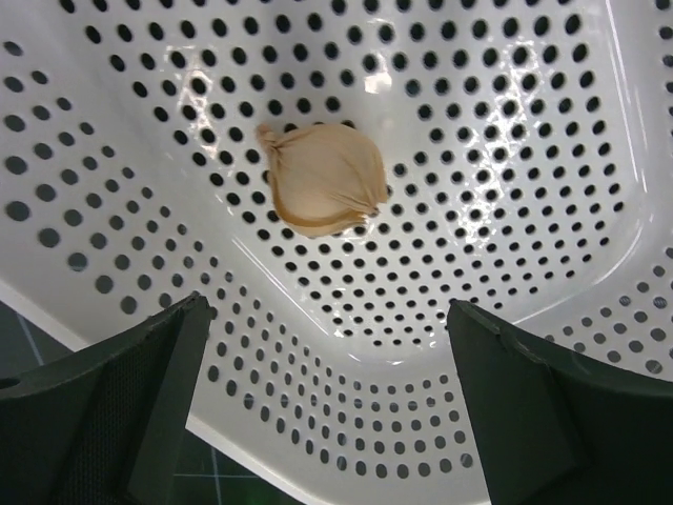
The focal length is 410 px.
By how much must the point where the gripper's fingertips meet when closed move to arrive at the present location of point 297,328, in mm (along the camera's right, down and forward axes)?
(-20, 24, 87)

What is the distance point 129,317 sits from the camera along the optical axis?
0.495 feet

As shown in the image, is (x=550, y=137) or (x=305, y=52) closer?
(x=305, y=52)

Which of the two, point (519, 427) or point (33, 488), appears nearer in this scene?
point (33, 488)

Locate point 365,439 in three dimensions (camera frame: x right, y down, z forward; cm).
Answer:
(1.6, 10.4, 23.2)

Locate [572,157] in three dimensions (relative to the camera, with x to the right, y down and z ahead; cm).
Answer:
(10.9, -4.5, 18.9)

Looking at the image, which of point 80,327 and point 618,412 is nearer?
point 618,412

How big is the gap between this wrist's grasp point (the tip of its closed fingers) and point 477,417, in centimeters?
6.1

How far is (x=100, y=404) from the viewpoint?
7.9cm

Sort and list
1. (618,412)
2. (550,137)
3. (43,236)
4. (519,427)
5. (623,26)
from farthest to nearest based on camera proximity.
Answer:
(550,137) → (623,26) → (43,236) → (519,427) → (618,412)

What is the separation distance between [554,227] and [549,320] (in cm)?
6.0

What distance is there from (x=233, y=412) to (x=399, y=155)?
0.442ft

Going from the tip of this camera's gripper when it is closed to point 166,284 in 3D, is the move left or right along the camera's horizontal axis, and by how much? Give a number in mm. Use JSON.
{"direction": "left", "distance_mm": 68}

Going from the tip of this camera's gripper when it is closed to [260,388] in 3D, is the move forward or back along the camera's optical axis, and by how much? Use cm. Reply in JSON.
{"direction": "forward", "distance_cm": 4.7}

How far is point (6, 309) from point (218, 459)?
0.635 feet

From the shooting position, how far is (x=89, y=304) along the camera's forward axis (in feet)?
0.457

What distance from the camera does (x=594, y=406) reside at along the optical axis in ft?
0.219

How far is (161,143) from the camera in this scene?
7.03 inches

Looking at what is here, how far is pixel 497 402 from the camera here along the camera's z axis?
10.5cm

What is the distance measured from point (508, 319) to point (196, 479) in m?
0.296

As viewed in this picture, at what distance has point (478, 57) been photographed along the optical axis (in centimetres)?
16.4

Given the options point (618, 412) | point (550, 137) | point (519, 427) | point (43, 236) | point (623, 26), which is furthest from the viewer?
point (550, 137)

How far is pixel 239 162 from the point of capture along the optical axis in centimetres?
18.6

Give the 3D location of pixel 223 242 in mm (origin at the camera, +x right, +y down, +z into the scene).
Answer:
(-56, -6, 204)

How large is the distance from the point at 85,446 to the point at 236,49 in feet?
0.473

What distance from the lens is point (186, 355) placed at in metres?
0.125

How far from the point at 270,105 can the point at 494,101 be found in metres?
0.095
